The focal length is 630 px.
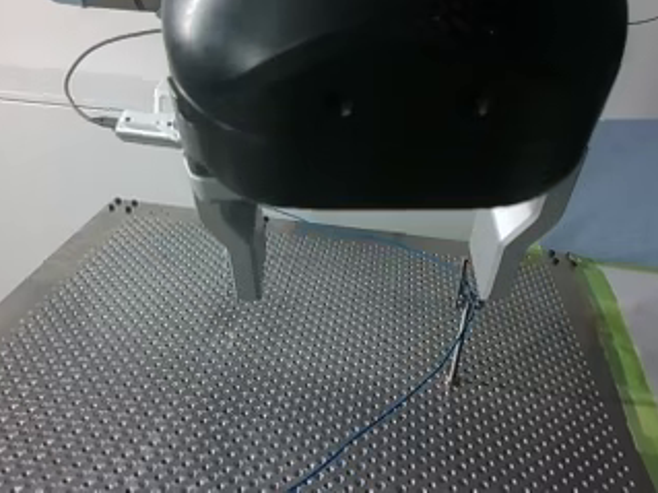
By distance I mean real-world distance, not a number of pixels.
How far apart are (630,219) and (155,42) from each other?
1266mm

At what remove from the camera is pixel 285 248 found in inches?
40.27

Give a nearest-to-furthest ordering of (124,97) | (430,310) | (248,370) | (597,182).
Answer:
(248,370), (430,310), (597,182), (124,97)

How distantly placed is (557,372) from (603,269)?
1.114ft

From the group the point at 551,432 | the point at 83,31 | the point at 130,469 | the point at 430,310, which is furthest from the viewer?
the point at 83,31

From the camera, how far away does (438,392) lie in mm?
729

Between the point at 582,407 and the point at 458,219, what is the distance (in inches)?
33.60

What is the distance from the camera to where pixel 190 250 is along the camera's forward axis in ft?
3.255

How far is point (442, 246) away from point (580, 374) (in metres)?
0.351

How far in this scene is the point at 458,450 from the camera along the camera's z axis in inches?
25.50

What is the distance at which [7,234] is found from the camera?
176.7 cm

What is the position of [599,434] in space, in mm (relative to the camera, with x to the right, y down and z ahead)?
(296, 206, 688)

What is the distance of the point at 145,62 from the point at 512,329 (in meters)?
1.320

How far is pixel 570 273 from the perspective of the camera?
1.021 metres

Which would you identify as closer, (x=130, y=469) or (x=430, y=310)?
(x=130, y=469)

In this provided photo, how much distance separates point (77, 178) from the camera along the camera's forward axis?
1.655m

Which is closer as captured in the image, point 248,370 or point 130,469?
point 130,469

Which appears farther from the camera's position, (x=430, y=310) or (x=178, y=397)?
(x=430, y=310)

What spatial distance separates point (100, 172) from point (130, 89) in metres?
0.234

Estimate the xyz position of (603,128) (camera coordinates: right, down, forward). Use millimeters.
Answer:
(614, -263, 1423)

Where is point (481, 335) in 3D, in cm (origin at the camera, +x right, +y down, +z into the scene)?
(20.5, 11.9, 84.2)

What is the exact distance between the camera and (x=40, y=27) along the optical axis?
5.696ft

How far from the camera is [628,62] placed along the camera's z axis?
5.035 feet
